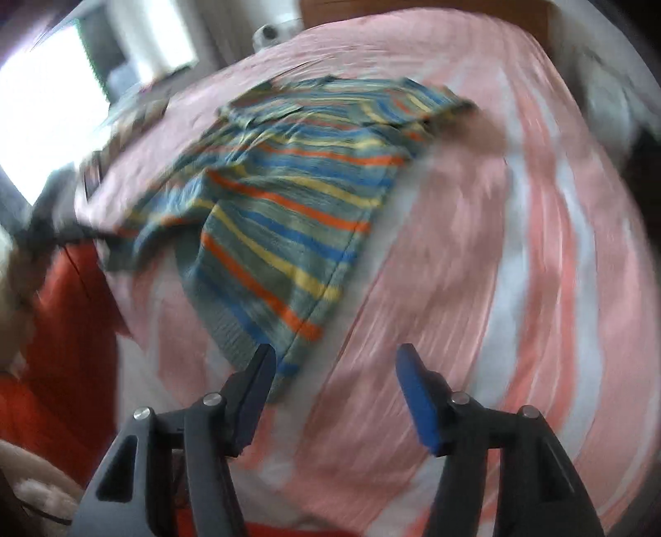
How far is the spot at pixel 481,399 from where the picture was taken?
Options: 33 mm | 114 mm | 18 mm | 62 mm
114 mm
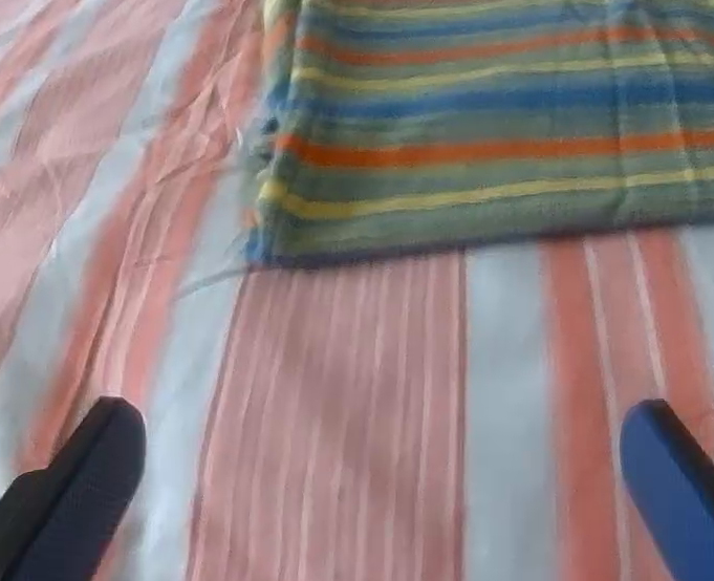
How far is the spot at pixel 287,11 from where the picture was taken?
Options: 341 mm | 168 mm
341 mm
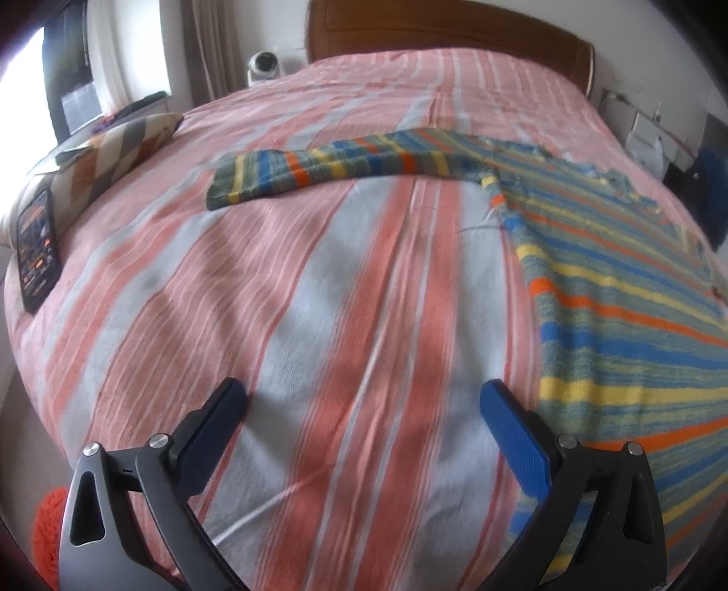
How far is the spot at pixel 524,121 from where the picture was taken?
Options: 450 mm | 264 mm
450 mm
